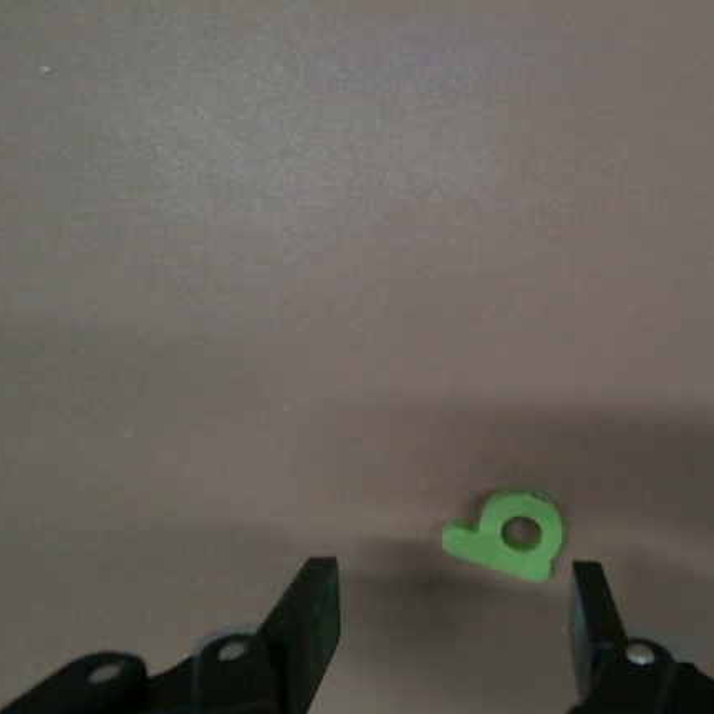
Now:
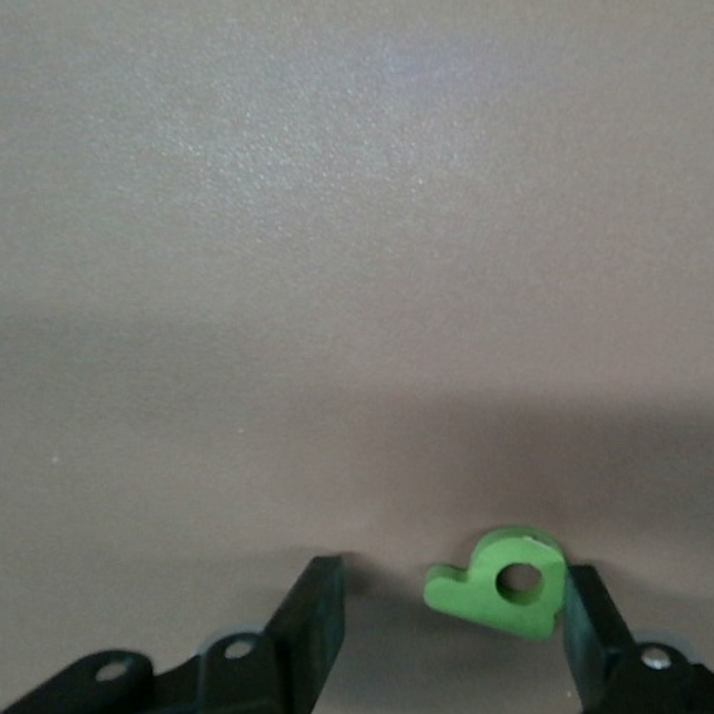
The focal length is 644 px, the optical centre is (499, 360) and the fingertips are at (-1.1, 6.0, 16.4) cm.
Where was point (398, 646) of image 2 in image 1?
[413, 595]
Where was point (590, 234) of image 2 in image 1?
[577, 242]
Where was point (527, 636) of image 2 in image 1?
[527, 577]
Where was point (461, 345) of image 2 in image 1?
[470, 337]
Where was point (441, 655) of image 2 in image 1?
[454, 595]
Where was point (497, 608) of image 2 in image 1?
[502, 554]
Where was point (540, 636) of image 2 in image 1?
[539, 577]
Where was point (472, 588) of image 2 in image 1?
[482, 538]
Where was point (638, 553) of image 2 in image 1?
[624, 531]
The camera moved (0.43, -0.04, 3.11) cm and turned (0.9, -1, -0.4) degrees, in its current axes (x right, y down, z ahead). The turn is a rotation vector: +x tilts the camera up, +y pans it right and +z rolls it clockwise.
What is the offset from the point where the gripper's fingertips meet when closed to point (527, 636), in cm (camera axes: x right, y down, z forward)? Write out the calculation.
In image 1: (527, 577)
Lens distortion: small
Corrected for the turn = (527, 577) rotated by (-0.9, 1, 0.4) degrees = (537, 589)
Parallax in y = 589 - 636 = -47 px
Pixels from centre = 589 - 360 = 229 px
Depth = (focal length * move down - pixels from centre * move ahead) / parallax = (644 * (-0.04) - 229 * 3.11) / (-47) = (-25.76 - 712.19) / (-47) = -737.95 / (-47) = 15.7 cm
Right of the camera = (x - centre x) * depth / focal length = (527 - 499) * 15.7 / 644 = 0.7 cm
Down from the camera = (y - centre y) * depth / focal length = (636 - 360) * 15.7 / 644 = 6.7 cm
From the fingertips = (right, down, depth) - fingertips = (0.7, 6.7, 15.7) - (-1.1, 6.0, 16.4) = (1.8, 0.7, -0.7) cm
Between the fingers? yes
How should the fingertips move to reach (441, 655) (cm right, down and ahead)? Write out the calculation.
In image 1: (454, 595)
Lens distortion: small
Corrected for the turn = (454, 595) rotated by (-0.9, 1, 0.4) degrees = (463, 606)
Parallax in y = 606 - 655 = -49 px
Pixels from centre = 606 - 360 = 246 px
Depth = (focal length * move down - pixels from centre * move ahead) / parallax = (644 * (-0.04) - 246 * 3.11) / (-49) = (-25.76 - 765.06) / (-49) = -790.82 / (-49) = 16.1 cm
Right of the camera = (x - centre x) * depth / focal length = (441 - 499) * 16.1 / 644 = -1.5 cm
Down from the camera = (y - centre y) * depth / focal length = (655 - 360) * 16.1 / 644 = 7.4 cm
From the fingertips = (right, down, depth) - fingertips = (-1.5, 7.4, 16.1) - (-1.1, 6.0, 16.4) = (-0.4, 1.4, -0.3) cm
Between the fingers? maybe
